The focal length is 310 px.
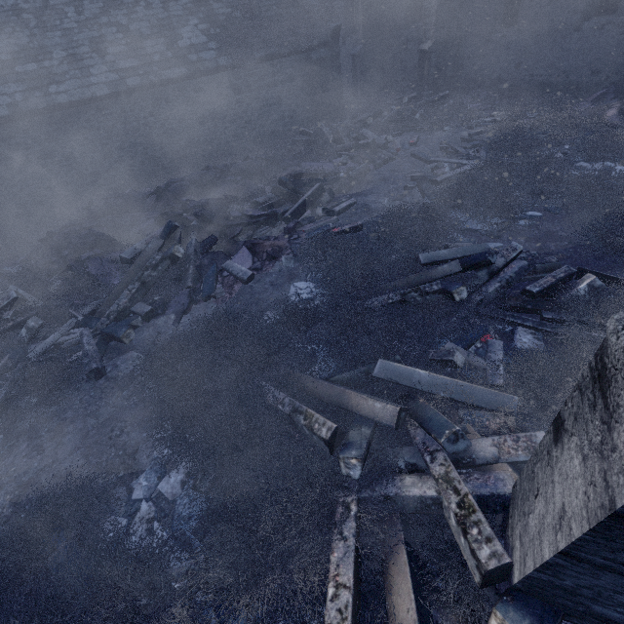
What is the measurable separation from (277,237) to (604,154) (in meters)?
7.18

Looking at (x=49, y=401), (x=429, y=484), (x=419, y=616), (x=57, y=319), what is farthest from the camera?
(x=57, y=319)

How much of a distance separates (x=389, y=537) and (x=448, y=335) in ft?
7.69

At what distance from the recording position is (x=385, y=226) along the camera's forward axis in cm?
569

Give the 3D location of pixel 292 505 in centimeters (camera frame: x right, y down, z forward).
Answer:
(-16, 161, 259)

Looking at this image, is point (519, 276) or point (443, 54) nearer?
point (519, 276)

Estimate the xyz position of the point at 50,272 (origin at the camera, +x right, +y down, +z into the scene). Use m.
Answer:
(-5.73, -0.86, 6.83)

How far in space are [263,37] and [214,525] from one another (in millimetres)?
13932

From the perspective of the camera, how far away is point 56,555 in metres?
2.78

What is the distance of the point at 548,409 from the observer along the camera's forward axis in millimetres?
2855

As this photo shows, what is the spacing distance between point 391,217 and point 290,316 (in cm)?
300

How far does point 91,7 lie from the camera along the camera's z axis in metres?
9.79

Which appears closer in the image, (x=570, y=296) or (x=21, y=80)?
(x=570, y=296)

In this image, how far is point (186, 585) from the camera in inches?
96.5

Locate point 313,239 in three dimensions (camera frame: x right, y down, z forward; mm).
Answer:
(30, -1514, 6504)

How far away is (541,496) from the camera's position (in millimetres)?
1627

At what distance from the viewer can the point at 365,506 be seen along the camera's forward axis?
2.59m

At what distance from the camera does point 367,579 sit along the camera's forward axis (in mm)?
2348

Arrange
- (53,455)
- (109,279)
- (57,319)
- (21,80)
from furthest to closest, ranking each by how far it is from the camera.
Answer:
1. (21,80)
2. (109,279)
3. (57,319)
4. (53,455)

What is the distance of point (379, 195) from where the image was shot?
760 cm

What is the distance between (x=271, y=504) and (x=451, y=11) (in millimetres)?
16165

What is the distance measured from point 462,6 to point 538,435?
15.4m

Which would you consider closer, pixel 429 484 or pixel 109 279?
pixel 429 484
